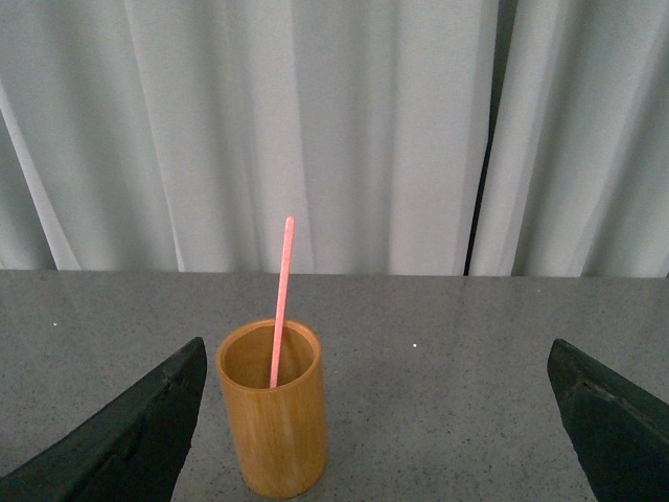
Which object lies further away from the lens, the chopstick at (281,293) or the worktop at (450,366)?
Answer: The worktop
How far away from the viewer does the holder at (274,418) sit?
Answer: ~29.8 cm
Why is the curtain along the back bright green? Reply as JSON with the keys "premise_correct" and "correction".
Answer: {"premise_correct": false, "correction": "The curtain along the back is white or pale grey, not bright green."}
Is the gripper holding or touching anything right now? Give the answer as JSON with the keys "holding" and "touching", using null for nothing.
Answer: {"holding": null, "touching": null}
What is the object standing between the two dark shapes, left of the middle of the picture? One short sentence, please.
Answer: It is an orange-brown cup-like container with a thin pink stick in it.
